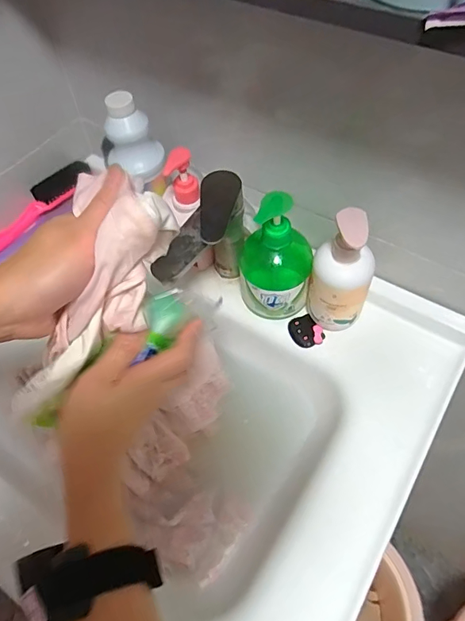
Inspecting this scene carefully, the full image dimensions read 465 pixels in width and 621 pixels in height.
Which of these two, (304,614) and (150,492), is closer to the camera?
(304,614)

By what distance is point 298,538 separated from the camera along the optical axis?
1.340ft

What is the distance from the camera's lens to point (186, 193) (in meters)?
0.50

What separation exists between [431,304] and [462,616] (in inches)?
28.87

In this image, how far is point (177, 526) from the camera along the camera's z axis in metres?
0.47

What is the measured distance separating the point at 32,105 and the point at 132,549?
59.2 centimetres

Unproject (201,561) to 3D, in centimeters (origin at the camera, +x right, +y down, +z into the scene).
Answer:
(-3.2, 25.8, 45.8)

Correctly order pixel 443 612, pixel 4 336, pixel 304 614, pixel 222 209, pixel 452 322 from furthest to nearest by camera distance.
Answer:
pixel 443 612 → pixel 452 322 → pixel 222 209 → pixel 304 614 → pixel 4 336

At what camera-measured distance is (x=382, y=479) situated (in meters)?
0.43

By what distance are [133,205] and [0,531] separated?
0.36 m

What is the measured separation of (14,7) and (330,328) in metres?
0.49

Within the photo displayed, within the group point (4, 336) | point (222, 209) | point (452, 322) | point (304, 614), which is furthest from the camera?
point (452, 322)

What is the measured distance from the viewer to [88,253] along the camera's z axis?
0.27 meters

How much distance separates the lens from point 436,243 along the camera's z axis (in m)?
0.48

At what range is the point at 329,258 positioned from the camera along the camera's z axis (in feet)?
1.47

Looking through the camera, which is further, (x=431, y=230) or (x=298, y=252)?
(x=298, y=252)

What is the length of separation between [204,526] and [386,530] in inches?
7.39

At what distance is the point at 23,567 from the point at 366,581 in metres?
0.27

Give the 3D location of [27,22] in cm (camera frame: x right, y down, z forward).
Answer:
(-23.1, -32.5, 50.2)

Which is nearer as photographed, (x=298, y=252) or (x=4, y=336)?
(x=4, y=336)

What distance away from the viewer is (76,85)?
609 mm

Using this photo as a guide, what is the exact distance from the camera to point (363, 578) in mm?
380

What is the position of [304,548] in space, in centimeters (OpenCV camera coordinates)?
(6.5, 21.5, 40.2)
